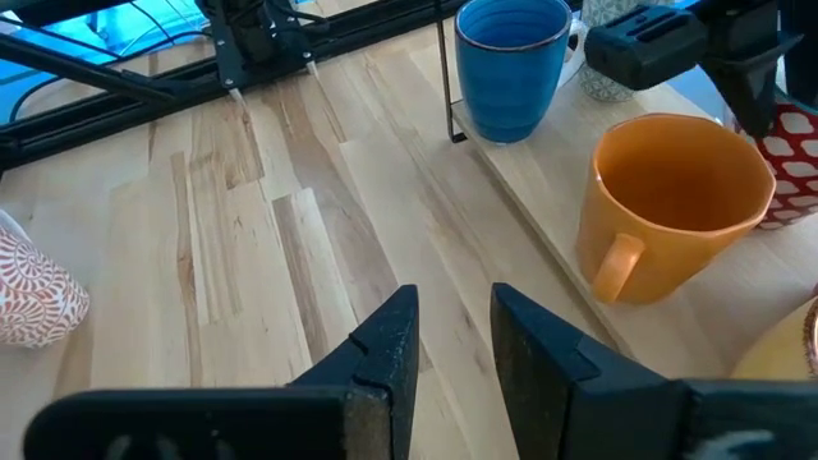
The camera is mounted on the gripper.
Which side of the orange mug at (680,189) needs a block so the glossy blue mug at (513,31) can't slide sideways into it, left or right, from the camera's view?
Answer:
left
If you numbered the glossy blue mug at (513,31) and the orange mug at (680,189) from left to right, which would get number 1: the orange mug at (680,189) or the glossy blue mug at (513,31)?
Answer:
the glossy blue mug
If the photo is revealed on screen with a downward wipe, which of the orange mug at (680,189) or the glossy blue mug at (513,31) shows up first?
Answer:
the glossy blue mug
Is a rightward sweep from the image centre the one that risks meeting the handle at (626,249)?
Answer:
yes
